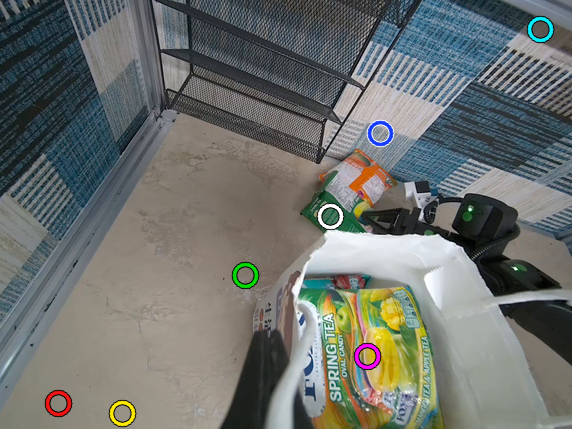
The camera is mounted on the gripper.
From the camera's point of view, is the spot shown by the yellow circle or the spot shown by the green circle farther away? The spot shown by the green circle.
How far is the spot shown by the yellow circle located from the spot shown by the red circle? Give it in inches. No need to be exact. About 3 in.
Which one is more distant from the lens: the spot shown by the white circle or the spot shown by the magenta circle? The spot shown by the white circle.
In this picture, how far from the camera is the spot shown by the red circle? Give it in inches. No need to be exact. About 11 in.
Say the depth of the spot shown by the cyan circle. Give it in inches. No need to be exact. About 16 in.
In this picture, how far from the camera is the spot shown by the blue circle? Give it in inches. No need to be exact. About 24 in.
